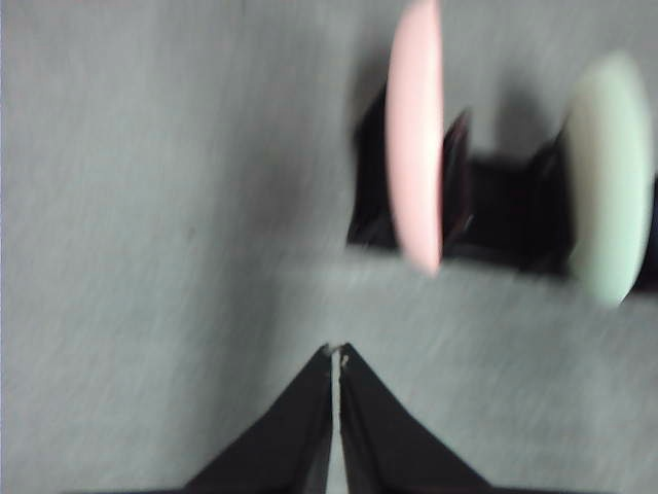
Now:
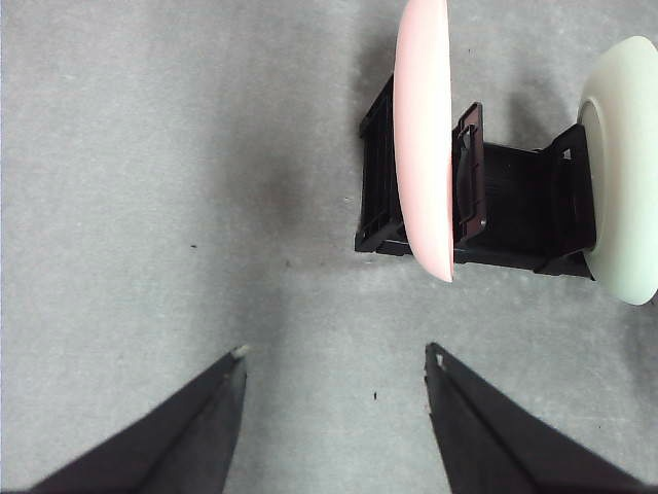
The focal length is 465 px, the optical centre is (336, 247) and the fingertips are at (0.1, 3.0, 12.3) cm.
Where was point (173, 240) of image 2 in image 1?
[172, 226]
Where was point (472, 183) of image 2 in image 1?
[460, 183]
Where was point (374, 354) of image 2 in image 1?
[363, 342]
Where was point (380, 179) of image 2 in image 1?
[373, 178]
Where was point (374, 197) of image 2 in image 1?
[367, 193]
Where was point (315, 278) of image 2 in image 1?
[308, 267]
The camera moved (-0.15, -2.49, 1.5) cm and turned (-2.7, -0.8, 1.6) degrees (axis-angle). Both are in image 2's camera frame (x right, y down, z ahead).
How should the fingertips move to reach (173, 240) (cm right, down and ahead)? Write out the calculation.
Same point in image 1: (172, 226)
Lens distortion: small
Corrected for the turn = (172, 226) rotated by (2.7, 0.8, -1.6) degrees = (178, 209)
Disparity in y = 209 - 240 = -31 px
Pixels from centre = 209 - 247 = -38 px
Depth = (focal length * move down - pixels from centre * move ahead) / disparity = (465 * (-2.49) - (-38) * 1.5) / (-31) = (-1157.85 - (-57)) / (-31) = -1100.85 / (-31) = 35.5 cm
Right of the camera = (x - centre x) * depth / focal length = (173 - 336) * 35.5 / 465 = -12.4 cm
Down from the camera = (y - centre y) * depth / focal length = (240 - 247) * 35.5 / 465 = -0.5 cm
From the fingertips = (right, down, depth) - fingertips = (-12.4, -0.5, 35.5) - (0.1, 3.0, 12.3) = (-12.5, -3.5, 23.2) cm
Between the fingers? no
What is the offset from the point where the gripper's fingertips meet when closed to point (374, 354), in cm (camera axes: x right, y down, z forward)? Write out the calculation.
Same point in image 1: (363, 342)
Lens distortion: small
Corrected for the turn = (363, 342) rotated by (2.7, 0.8, -1.6) degrees = (372, 319)
Disparity in y = 319 - 354 = -35 px
Pixels from centre = 319 - 247 = 72 px
Depth = (focal length * move down - pixels from centre * move ahead) / disparity = (465 * (-2.49) - 72 * 1.5) / (-35) = (-1157.85 - 108) / (-35) = -1265.85 / (-35) = 36.2 cm
Right of the camera = (x - centre x) * depth / focal length = (374 - 336) * 36.2 / 465 = 3.0 cm
Down from the camera = (y - centre y) * depth / focal length = (354 - 247) * 36.2 / 465 = 8.3 cm
From the fingertips = (right, down, depth) - fingertips = (3.0, 8.3, 36.2) - (0.1, 3.0, 12.3) = (2.9, 5.3, 23.9) cm
Between the fingers? no
